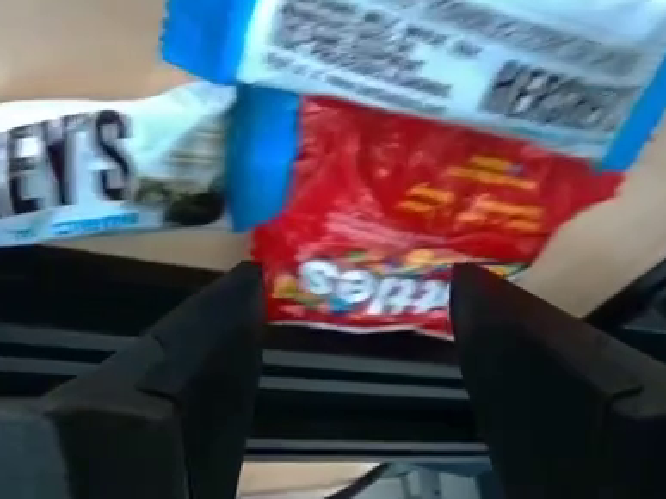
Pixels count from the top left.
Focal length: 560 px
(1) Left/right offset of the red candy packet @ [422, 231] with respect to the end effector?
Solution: 1.1 cm right.
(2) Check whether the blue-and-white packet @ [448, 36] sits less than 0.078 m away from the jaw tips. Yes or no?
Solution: Yes.
